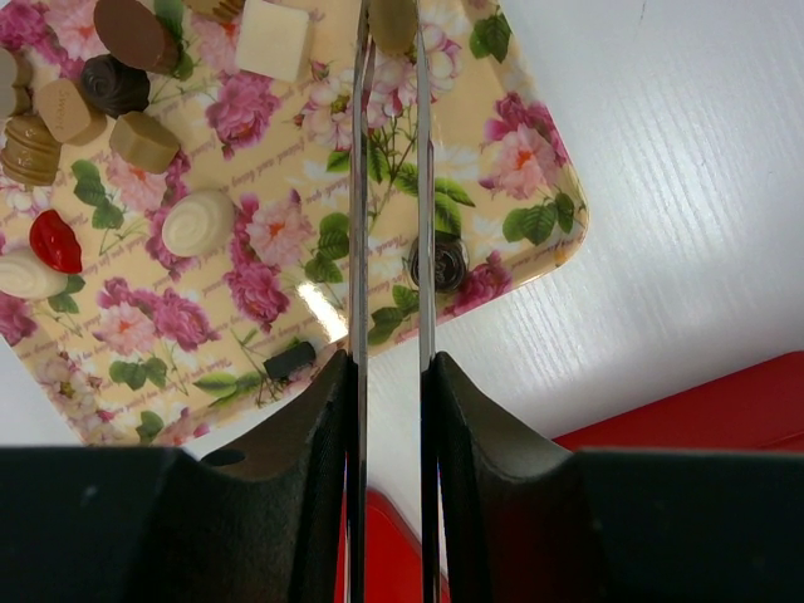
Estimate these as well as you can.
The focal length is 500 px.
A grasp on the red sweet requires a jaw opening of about 2.0cm.
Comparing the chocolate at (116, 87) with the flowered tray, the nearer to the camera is the chocolate.
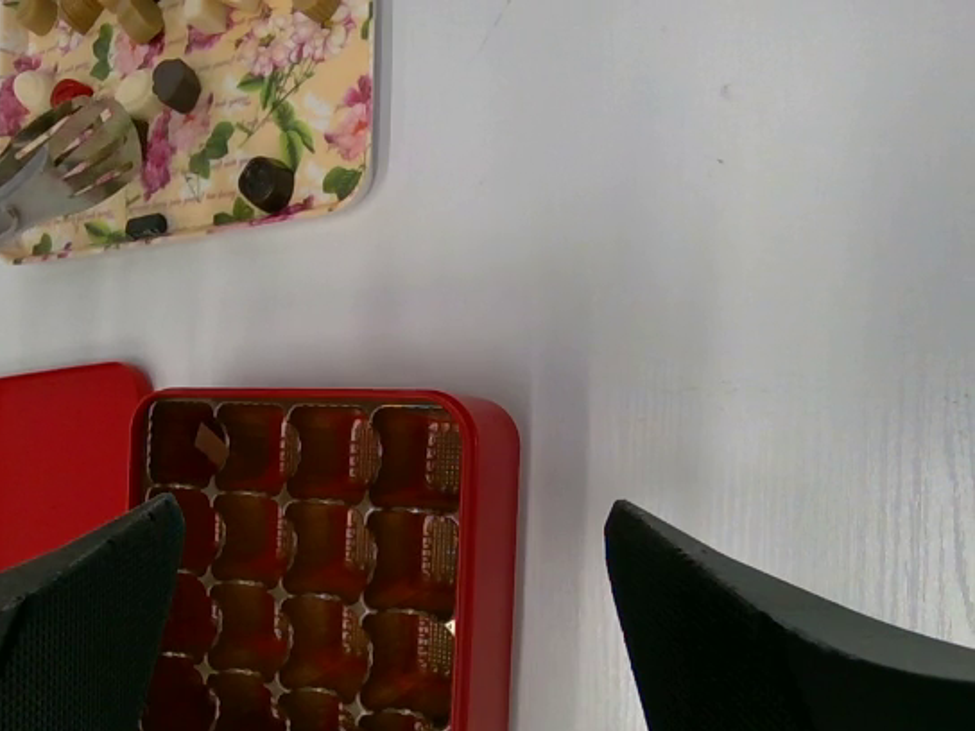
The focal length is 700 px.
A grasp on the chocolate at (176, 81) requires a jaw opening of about 2.9cm.
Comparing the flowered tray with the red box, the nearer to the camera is the flowered tray.
